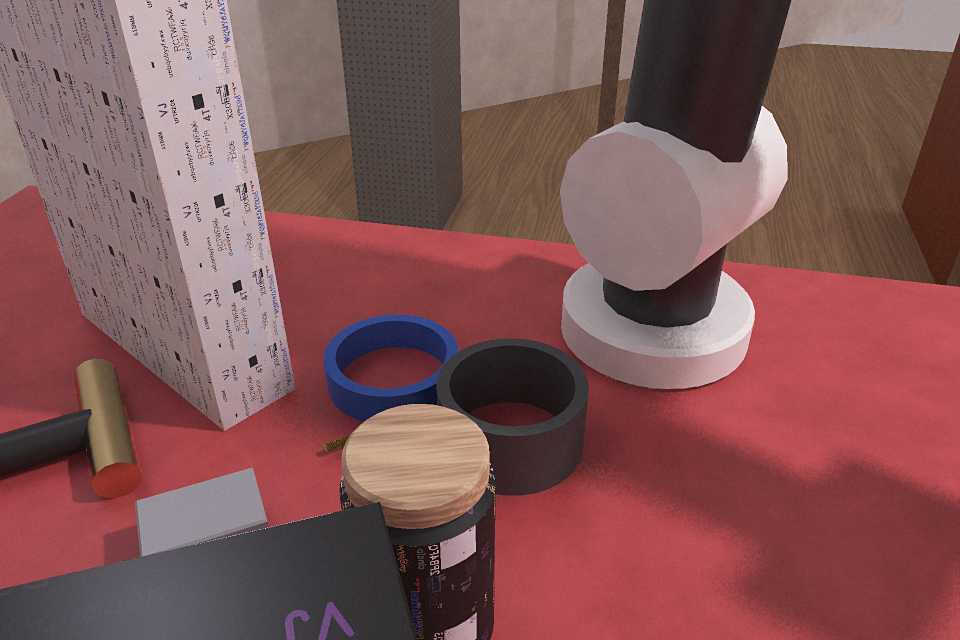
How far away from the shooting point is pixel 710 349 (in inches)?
21.00

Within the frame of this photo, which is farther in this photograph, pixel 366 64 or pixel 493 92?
pixel 493 92

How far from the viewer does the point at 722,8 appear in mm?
424

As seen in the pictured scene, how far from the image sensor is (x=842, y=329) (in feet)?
1.993

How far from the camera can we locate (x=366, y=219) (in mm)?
2615

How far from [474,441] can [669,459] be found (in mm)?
205

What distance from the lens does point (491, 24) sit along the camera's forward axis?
3.388 m

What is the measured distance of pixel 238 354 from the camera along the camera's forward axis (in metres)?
0.500

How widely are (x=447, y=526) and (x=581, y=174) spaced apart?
10.68 inches

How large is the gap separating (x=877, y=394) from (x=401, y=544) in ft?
1.257

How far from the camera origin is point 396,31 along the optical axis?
7.345ft

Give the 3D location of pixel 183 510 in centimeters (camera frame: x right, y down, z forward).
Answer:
(-15.7, 10.1, 42.3)

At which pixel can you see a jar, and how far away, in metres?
(431, 512), 0.308 metres

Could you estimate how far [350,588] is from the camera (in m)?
0.180

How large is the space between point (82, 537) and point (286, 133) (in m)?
2.931

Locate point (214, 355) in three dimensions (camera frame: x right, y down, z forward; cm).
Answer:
(-16.2, 2.2, 48.6)

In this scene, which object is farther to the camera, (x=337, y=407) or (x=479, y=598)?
(x=337, y=407)

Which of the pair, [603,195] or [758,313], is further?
[758,313]
